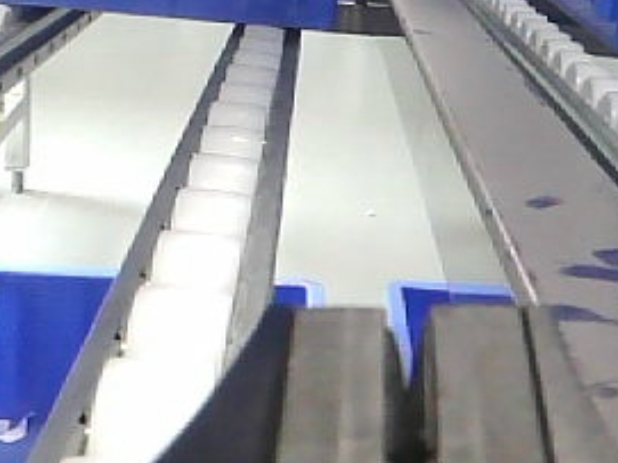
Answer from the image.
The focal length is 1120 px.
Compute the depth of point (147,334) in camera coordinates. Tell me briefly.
That's 0.296m.
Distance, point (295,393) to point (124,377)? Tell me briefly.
Best guess: 0.188m.
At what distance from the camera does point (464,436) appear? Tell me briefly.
It's roughly 0.088m from the lens.
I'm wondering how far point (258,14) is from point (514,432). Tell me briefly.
My estimate is 0.540m.
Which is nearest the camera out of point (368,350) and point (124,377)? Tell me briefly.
Point (368,350) is the nearer one.
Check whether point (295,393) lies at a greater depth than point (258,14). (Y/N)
N.
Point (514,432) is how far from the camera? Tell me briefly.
I'd estimate 0.088m.
